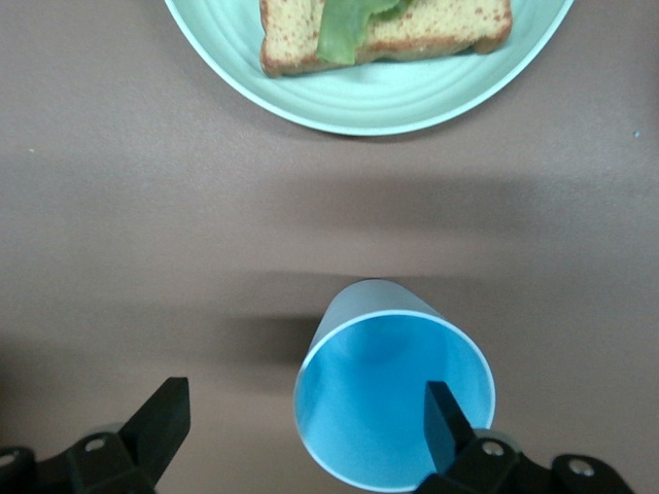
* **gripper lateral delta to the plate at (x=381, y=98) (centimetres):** right: 3.5
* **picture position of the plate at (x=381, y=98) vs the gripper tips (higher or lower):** higher
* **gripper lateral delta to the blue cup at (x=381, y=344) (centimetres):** right: 3.9
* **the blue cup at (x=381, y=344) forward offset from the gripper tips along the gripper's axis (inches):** 2.7
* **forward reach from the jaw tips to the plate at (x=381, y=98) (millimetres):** 49
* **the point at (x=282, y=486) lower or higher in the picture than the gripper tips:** lower
